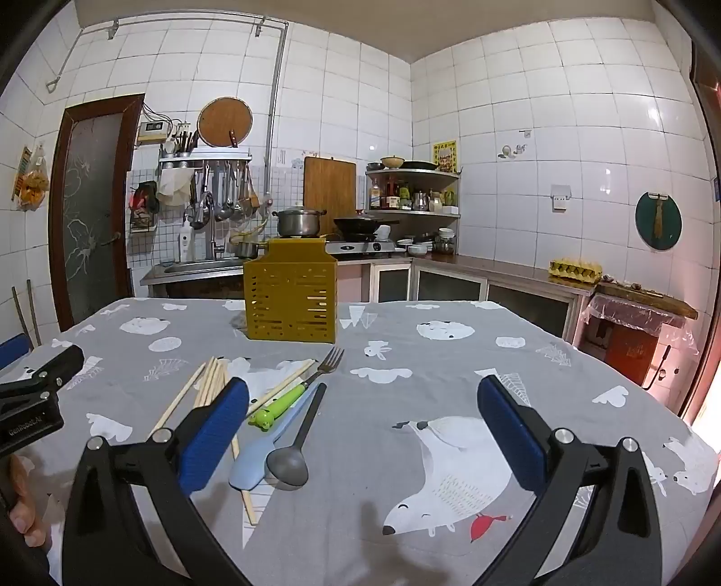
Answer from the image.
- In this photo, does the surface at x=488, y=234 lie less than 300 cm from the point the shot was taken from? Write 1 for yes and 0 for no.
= 1
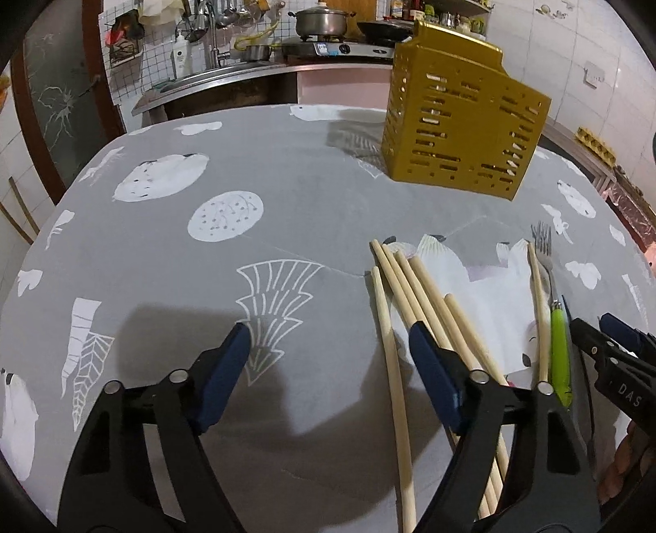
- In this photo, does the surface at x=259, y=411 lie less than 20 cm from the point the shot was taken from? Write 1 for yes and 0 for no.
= 1
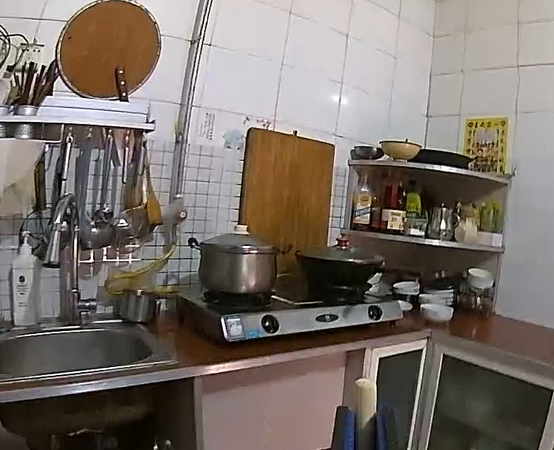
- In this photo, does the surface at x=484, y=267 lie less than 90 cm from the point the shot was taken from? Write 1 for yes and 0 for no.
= 0
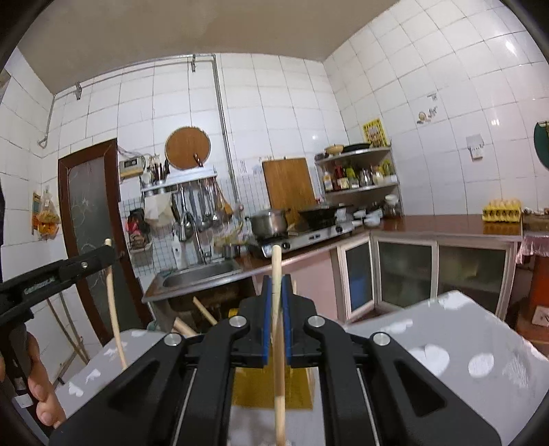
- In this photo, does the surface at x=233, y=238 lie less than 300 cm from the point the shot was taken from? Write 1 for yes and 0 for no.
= 1
